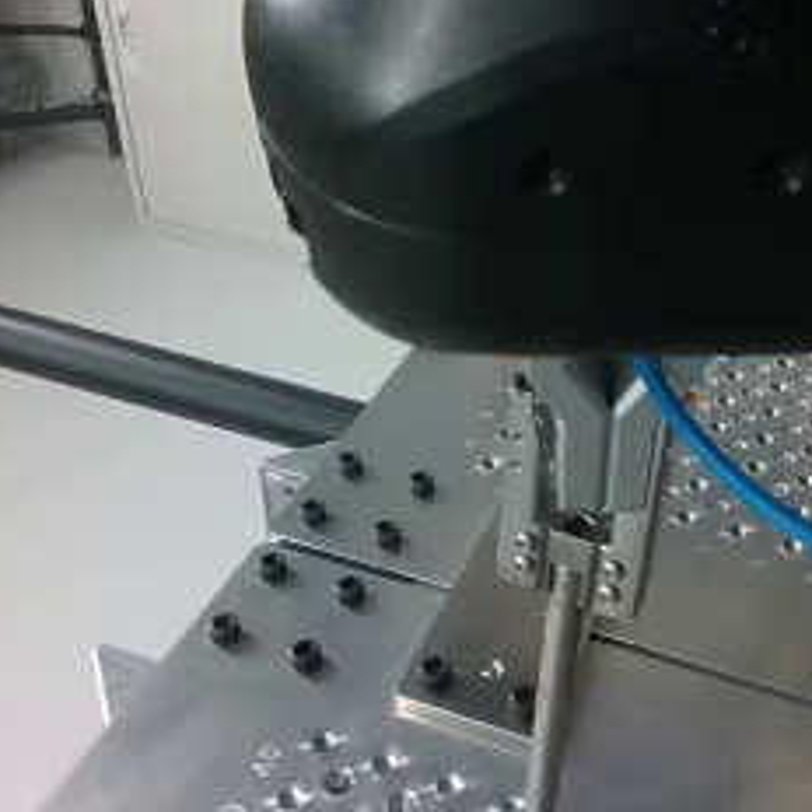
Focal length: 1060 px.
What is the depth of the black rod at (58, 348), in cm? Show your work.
Actual size ≈ 2.7 cm
Edge pixels: (50, 379), (65, 324)
Apparent size = √((65 − 50)² + (379 − 324)²) = 57 px
Distance from the camera = focal length × actual size / apparent size = 1060 × 2.7 / 57 = 50.2 cm
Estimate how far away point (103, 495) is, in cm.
140.0
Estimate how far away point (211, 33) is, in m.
1.628
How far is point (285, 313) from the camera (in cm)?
172.3
